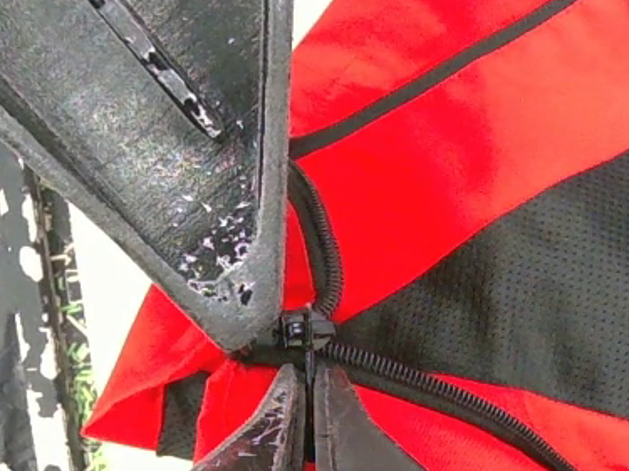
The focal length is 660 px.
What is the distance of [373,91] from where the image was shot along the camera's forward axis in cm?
25.4

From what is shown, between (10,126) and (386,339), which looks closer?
(10,126)

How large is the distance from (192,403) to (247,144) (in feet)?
0.387

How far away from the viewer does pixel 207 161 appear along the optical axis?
104 mm

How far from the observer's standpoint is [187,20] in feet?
0.328

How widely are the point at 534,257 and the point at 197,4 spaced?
0.153 m

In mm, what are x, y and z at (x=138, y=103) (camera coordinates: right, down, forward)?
(-26, -20, 101)

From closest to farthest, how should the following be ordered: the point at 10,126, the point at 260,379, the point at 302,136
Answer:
the point at 10,126 < the point at 260,379 < the point at 302,136

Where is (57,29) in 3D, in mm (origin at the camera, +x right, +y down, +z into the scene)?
(-37, -29, 98)

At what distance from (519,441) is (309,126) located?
0.436 feet

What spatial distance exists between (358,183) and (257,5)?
0.137 m

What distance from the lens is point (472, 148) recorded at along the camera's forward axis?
0.764 feet

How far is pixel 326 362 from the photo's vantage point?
5.64 inches

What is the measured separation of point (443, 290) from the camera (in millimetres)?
220

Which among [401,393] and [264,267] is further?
[401,393]

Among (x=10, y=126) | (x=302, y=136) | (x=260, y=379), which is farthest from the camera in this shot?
(x=302, y=136)

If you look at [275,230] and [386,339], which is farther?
[386,339]

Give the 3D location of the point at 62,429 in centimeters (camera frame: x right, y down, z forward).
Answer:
(-8.4, 6.5, 21.5)

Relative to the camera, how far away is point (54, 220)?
0.766 ft

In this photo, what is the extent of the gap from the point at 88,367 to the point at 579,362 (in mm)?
164

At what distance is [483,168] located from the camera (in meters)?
0.229

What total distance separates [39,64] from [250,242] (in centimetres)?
4.0

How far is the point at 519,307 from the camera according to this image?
0.695 ft
